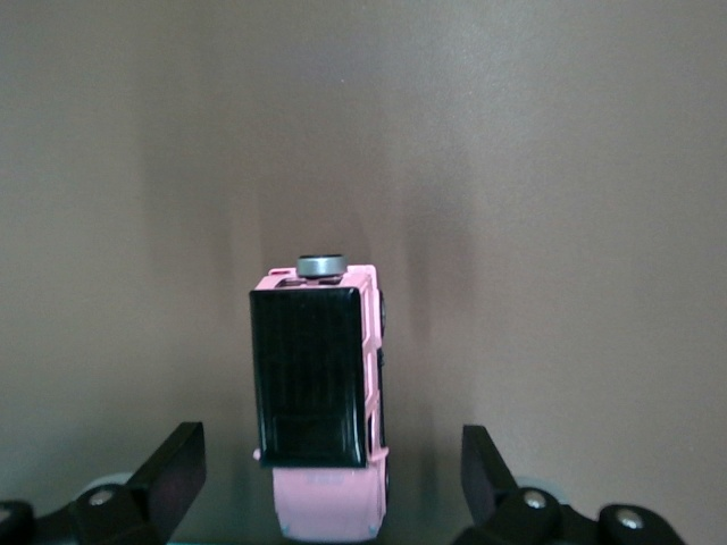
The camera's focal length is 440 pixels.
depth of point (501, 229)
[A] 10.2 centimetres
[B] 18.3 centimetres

[B]

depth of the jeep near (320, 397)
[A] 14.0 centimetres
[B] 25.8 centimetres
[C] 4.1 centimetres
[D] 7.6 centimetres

[A]

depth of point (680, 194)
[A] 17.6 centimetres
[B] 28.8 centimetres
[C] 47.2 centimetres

[A]

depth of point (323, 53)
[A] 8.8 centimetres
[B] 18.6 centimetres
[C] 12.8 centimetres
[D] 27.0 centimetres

[B]

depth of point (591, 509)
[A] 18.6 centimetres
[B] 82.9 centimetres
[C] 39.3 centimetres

[A]

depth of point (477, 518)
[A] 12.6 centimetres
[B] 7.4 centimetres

[A]

